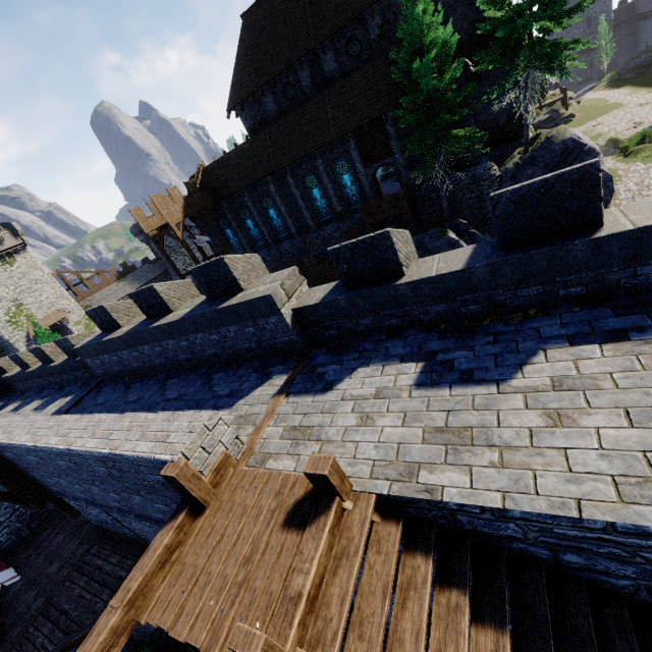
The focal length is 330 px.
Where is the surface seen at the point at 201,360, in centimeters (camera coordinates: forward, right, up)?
(958, -367, -100)

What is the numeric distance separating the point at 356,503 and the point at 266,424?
2.56 m

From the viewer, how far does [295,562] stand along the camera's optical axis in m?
3.59

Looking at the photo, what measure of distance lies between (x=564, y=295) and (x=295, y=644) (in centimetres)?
583

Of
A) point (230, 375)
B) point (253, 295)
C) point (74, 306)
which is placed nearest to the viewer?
point (253, 295)

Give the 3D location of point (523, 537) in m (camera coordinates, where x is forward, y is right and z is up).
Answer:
(3.49, 2.11, -2.27)

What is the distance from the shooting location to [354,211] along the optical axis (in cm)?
2767

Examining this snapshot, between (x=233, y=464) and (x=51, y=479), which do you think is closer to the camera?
(x=233, y=464)

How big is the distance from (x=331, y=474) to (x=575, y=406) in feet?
9.84

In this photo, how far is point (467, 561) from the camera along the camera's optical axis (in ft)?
11.8

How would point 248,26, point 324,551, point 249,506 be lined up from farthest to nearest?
point 248,26
point 249,506
point 324,551

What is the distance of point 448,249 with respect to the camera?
21469 millimetres

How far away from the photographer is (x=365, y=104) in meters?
22.9

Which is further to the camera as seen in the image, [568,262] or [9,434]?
[9,434]

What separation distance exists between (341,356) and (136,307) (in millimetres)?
8821

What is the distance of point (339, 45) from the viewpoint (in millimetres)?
23812

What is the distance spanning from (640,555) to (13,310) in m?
60.1

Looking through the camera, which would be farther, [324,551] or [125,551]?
[125,551]

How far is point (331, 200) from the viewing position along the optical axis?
27781mm

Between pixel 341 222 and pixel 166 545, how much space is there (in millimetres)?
27077

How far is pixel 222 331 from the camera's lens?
27.6 feet

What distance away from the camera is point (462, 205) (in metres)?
23.8

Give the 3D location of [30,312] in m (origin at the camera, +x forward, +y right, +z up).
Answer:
(44.72, -40.60, 1.89)
